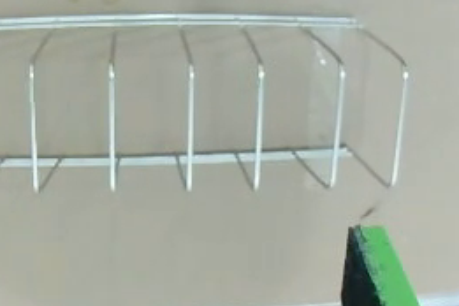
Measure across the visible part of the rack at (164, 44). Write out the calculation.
Physical size ≈ 11.3 cm
Opposite edges: (114, 14), (116, 190)
Apparent size = √((116 - 114)² + (190 - 14)²) = 176 px
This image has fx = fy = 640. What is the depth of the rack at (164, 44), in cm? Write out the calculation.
Distance from the camera = focal length · physical size / apparent size = 640 · 11.3 / 176 = 41.1 cm
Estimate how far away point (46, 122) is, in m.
0.40
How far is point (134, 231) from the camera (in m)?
0.42
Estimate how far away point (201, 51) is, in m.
0.40
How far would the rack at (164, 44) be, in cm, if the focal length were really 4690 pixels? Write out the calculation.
Distance from the camera = focal length · physical size / apparent size = 4690 · 11.3 / 176 = 301.1 cm
